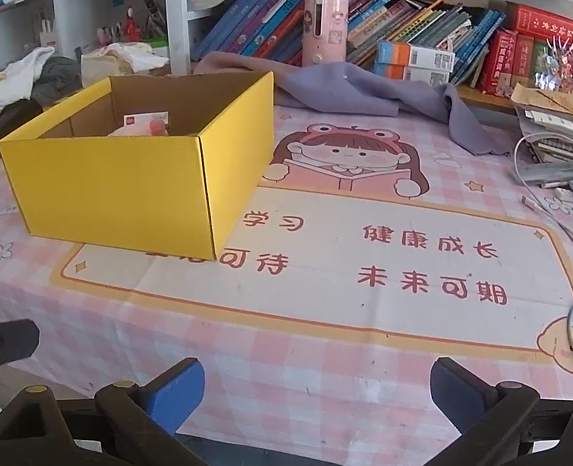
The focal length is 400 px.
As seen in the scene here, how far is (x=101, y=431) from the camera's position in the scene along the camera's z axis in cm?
7.9

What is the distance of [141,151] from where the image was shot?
296 mm

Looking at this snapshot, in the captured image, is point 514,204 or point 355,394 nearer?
point 355,394

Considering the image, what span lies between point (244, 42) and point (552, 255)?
0.727m

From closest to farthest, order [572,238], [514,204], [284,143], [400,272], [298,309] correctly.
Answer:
[298,309]
[400,272]
[572,238]
[514,204]
[284,143]

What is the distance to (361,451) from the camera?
0.947 ft

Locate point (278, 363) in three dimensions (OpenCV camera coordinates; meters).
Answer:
(-0.006, 0.090, 0.267)

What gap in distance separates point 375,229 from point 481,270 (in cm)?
11.3

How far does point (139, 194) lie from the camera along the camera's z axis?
32.3 centimetres

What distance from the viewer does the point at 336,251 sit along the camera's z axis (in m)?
0.363

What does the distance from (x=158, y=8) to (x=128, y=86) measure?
0.634 m

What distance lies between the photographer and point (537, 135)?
1.625ft

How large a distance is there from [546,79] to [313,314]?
674 mm

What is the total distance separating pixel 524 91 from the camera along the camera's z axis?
56.7cm

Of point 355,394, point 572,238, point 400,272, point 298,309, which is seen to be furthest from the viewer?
point 572,238

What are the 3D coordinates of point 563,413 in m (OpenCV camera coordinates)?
(0.065, 0.042, 0.071)

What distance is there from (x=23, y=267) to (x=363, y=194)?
0.378 meters

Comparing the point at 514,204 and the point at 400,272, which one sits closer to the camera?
the point at 400,272

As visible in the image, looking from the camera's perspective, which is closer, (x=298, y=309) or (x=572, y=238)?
(x=298, y=309)

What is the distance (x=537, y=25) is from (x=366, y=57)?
373mm

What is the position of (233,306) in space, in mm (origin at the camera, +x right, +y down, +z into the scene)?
(-42, 57, 310)

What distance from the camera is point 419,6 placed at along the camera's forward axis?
25.67 inches

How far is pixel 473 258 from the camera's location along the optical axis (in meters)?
0.356
